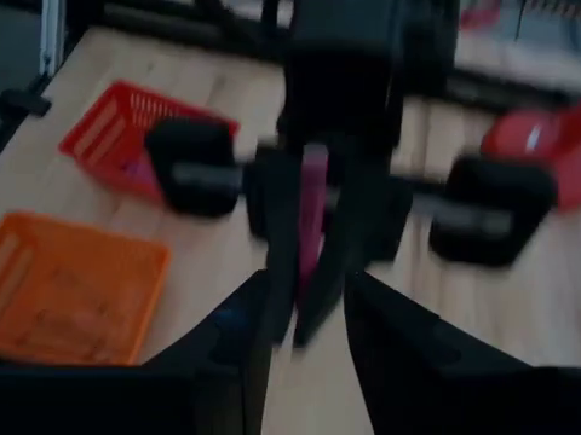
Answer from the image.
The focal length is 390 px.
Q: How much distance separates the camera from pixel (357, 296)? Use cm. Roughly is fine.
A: about 9 centimetres
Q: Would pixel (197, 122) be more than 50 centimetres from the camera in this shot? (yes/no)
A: no
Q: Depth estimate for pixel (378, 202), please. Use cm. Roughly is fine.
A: about 17 centimetres
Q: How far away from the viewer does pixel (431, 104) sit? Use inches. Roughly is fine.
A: about 22 inches
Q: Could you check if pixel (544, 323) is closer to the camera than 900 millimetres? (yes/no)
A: yes
